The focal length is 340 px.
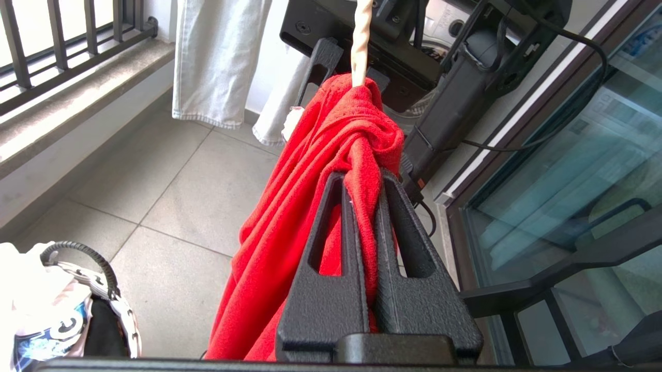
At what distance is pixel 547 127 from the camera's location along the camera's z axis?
4.446ft

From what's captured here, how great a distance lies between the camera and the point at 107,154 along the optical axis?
46.61 inches

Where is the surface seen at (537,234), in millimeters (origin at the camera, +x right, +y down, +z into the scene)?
(874, 191, 1432)

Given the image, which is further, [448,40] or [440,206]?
[440,206]

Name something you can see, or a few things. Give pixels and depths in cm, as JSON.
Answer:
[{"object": "tiled floor", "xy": [171, 196], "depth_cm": 120.4}]

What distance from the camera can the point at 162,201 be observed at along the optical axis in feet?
3.838

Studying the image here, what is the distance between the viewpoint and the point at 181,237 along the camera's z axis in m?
1.109

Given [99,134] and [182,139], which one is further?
[182,139]

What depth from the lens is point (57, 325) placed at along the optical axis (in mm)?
547

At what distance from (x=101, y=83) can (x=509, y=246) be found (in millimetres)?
1716

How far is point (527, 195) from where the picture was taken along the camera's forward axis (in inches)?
58.92

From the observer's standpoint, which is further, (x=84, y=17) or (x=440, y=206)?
(x=440, y=206)

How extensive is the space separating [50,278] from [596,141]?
5.549 feet

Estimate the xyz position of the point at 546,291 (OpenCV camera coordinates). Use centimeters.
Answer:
(20.4, 9.7, 31.9)

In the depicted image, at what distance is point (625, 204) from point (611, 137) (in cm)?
25.8

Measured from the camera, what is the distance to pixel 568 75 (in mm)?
1208

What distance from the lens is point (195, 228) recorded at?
115.4 centimetres

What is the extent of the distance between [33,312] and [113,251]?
468 millimetres
